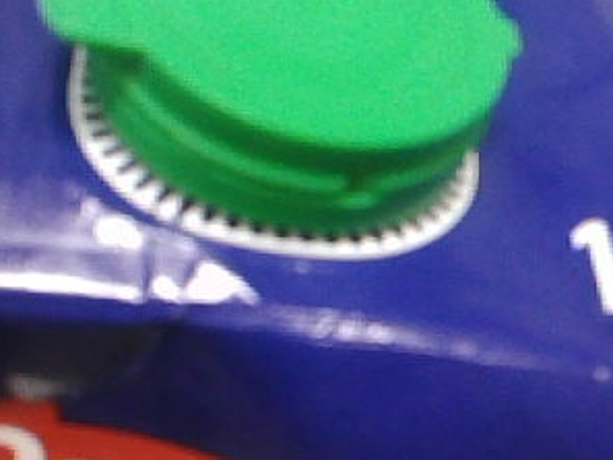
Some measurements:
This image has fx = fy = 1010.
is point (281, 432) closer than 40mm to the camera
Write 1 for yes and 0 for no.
0

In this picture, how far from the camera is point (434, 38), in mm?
64mm

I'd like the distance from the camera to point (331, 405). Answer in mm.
59mm

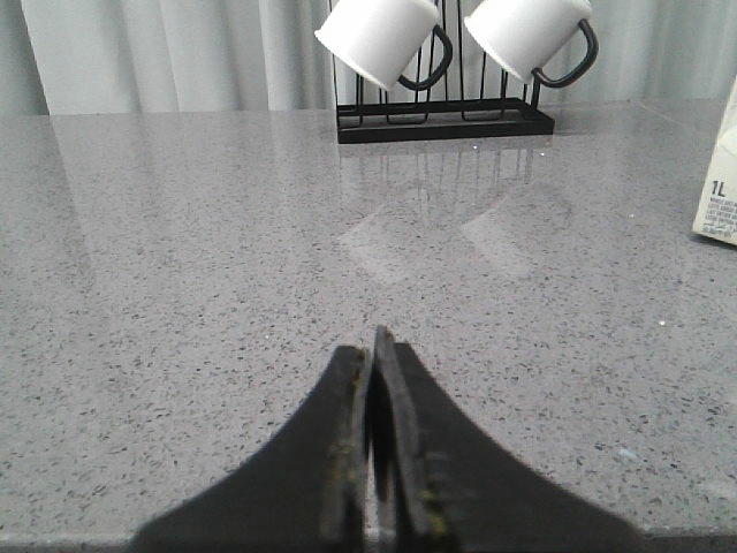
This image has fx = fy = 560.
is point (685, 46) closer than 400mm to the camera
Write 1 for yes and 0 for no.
0

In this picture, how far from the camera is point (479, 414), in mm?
219mm

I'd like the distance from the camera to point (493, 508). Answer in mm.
62mm

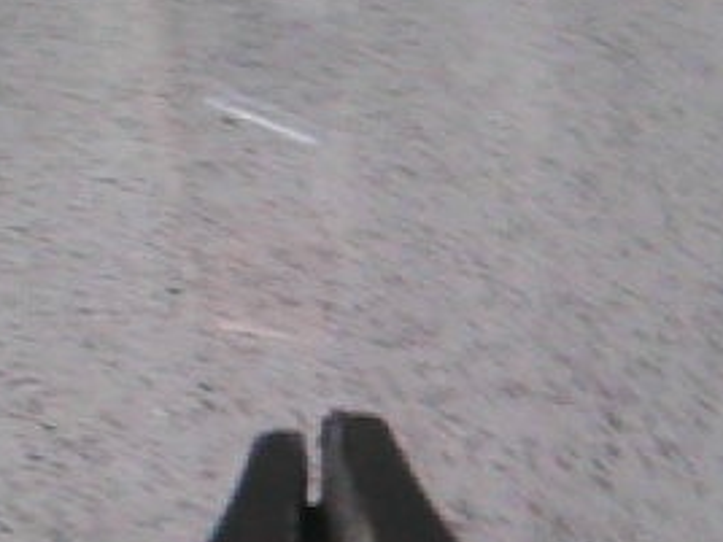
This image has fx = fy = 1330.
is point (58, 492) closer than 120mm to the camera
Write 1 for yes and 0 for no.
0

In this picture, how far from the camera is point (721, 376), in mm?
287mm

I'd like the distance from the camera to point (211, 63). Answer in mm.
406mm

